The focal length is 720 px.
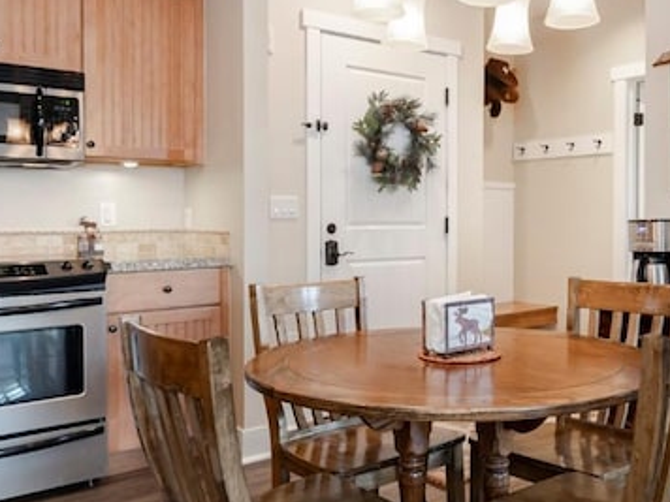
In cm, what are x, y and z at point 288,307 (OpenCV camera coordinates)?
(-14, 18, 236)

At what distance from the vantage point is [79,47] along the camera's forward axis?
11.7 feet

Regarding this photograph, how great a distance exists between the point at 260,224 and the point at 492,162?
8.01 feet

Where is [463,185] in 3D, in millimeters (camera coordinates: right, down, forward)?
(855, -436, 4664)

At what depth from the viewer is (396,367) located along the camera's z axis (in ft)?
5.71

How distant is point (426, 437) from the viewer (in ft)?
5.61

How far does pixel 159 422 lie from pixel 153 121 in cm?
261

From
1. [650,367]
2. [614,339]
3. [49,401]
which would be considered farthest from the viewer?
[49,401]

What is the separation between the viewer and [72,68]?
3.55 meters

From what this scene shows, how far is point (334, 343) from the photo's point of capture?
213 centimetres

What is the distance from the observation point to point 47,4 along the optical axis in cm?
348

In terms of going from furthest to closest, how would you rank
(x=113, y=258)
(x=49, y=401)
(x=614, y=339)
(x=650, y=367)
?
1. (x=113, y=258)
2. (x=49, y=401)
3. (x=614, y=339)
4. (x=650, y=367)

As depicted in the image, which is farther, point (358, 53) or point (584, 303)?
point (358, 53)

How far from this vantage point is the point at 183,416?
4.33ft

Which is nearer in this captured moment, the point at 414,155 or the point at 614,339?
the point at 614,339

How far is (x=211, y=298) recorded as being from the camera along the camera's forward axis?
3.61m

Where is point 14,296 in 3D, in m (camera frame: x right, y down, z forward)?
(-1.26, 0.18, 3.08)

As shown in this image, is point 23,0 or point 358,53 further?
point 358,53

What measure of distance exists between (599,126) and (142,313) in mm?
3233

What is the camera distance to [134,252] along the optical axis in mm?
3943

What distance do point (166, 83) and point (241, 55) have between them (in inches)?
20.6

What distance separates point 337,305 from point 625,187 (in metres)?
2.96

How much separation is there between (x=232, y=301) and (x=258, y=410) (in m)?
0.54
